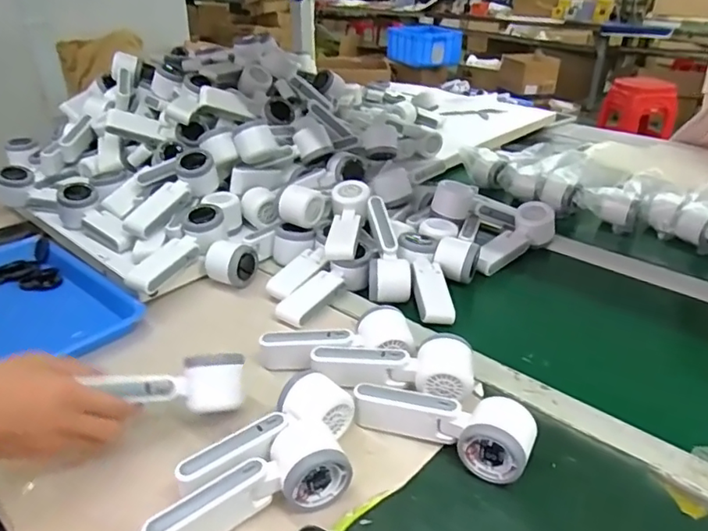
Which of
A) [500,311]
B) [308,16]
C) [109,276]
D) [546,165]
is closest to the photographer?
[109,276]

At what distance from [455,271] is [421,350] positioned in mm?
210

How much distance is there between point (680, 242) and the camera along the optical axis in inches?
35.79

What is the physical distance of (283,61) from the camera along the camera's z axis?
3.741 feet

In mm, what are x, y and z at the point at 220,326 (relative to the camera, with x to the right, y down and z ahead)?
(-173, 79, 728)

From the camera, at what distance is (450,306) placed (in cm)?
70.7

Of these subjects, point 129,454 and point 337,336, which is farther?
point 337,336

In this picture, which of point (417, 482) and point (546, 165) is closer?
point (417, 482)

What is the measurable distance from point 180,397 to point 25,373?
13.4 cm

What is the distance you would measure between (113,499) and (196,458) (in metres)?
0.09

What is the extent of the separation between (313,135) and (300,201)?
7.93 inches

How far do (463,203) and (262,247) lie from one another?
318 millimetres

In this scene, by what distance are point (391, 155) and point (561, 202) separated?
0.32 metres

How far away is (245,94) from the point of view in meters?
1.08

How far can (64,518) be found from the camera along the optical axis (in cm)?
46.8

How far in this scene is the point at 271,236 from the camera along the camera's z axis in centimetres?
83.2

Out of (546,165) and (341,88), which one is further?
(341,88)

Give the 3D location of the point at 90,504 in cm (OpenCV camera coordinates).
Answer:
(-22.7, 20.6, 48.3)

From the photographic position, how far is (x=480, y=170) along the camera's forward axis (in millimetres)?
1103

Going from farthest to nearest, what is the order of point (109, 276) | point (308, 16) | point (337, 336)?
point (308, 16) → point (109, 276) → point (337, 336)

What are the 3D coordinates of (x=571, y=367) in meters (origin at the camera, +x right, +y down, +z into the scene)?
(0.634, 0.296, 1.629)

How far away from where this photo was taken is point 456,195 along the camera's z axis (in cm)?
87.3

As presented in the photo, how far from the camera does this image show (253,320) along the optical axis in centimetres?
73.2
